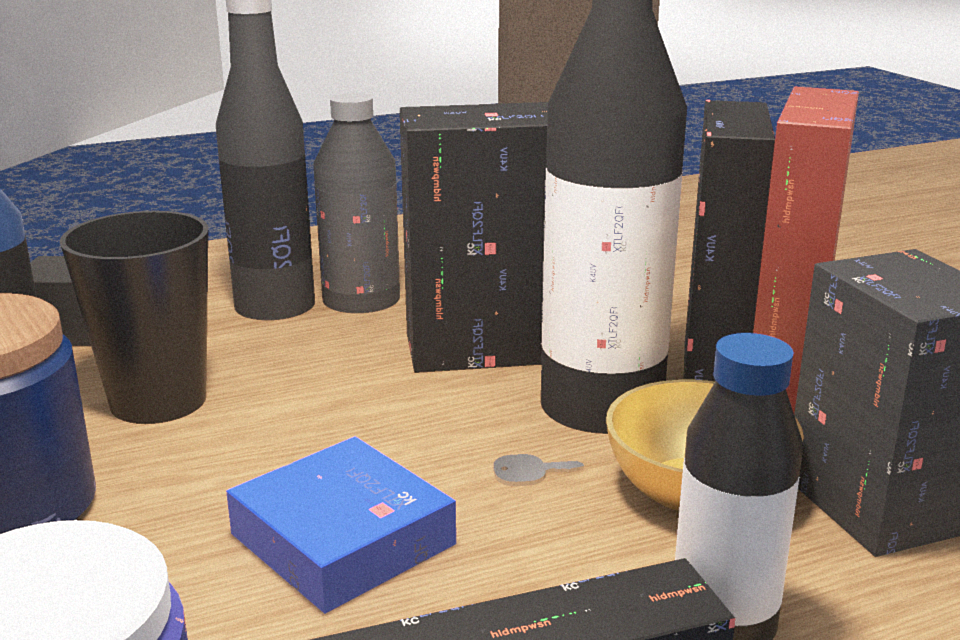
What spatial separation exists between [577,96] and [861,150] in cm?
439.8

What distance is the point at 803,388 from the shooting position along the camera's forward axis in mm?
563

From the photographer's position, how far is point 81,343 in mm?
743

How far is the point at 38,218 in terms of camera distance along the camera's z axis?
3.83 metres

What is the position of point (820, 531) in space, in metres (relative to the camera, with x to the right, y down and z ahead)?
(0.172, 0.107, 0.547)

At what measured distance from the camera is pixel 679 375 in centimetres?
70.4

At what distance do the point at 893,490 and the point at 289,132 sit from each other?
1.472 ft

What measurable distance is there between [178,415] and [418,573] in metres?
0.21

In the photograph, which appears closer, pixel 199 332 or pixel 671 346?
pixel 199 332

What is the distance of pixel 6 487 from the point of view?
513 mm

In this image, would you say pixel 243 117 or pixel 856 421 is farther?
pixel 243 117

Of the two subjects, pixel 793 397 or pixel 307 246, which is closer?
pixel 793 397

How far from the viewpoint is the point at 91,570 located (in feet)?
1.19

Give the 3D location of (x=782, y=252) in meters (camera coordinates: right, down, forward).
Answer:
(0.163, -0.036, 0.583)

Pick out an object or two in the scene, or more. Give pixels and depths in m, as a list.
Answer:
- bottle [743,482]: 0.431 m

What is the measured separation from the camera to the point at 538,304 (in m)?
0.70

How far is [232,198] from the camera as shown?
0.75 m

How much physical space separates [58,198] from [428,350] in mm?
3702
